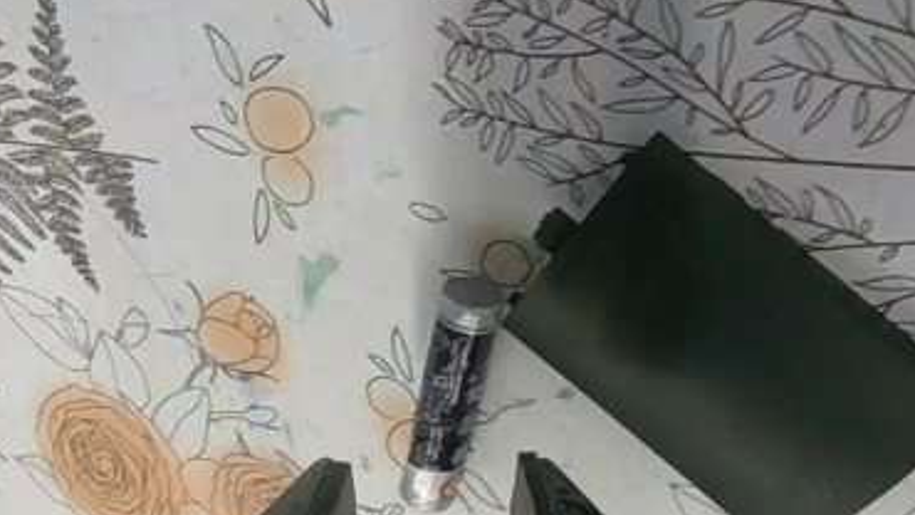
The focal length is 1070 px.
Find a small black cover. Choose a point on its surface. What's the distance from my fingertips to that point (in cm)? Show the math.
Where the fingertips would meet: pixel (432, 483), depth ≈ 14.9 cm
Small black cover: pixel (743, 342), depth ≈ 14.7 cm
Forward = object depth - fingertip depth = 14.7 - 14.9 = -0.2 cm
Right of the fingertips ≈ 4.3 cm
Down from the fingertips ≈ -1.9 cm
Straight-line distance = √(forward² + right² + down²) = √((-0.2)² + 4.3² + (-1.9)²) = 4.7 cm
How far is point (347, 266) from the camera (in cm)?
17.8
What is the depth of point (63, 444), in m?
0.237
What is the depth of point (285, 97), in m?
0.168
